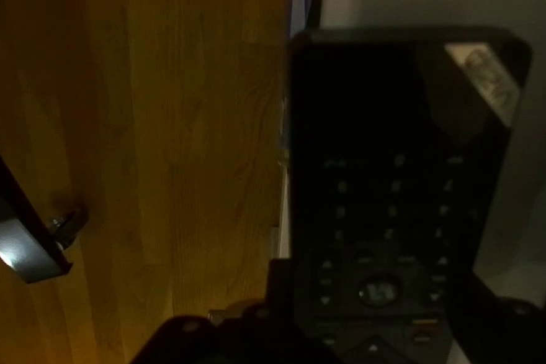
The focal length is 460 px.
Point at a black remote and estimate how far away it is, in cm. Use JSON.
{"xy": [401, 123], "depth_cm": 11.6}
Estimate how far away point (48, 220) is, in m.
0.831
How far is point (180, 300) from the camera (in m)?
0.946
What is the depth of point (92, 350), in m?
1.007
